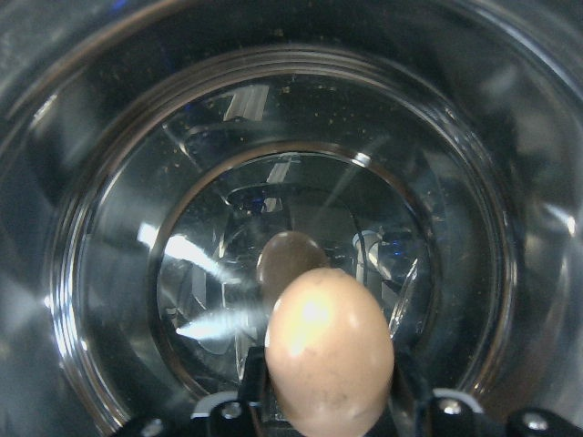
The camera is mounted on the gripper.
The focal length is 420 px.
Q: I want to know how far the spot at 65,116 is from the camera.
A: 13.3 centimetres
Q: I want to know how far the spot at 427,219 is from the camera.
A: 20.6 centimetres
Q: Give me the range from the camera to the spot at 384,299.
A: 20.1 centimetres
